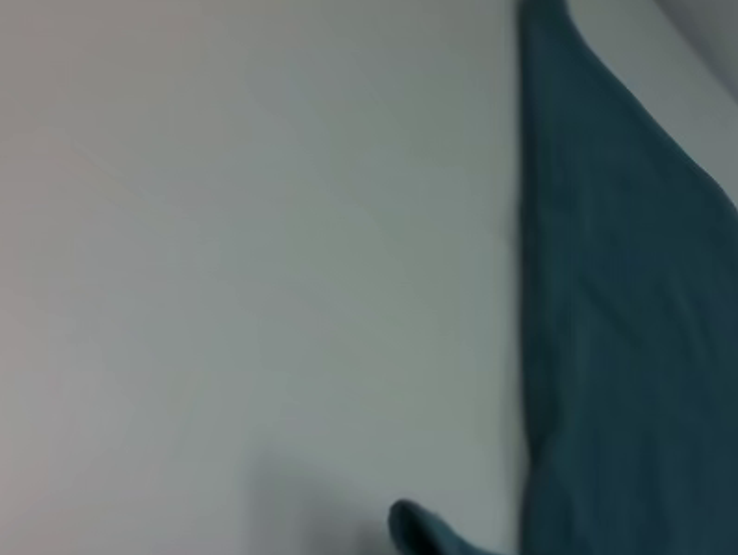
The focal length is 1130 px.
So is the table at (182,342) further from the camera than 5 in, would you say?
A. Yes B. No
A. Yes

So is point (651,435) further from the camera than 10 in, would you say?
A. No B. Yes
B. Yes

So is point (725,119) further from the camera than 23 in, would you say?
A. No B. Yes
B. Yes

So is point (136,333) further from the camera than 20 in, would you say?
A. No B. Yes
A. No

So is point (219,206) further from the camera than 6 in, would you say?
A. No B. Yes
B. Yes

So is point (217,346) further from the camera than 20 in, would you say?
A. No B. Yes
A. No

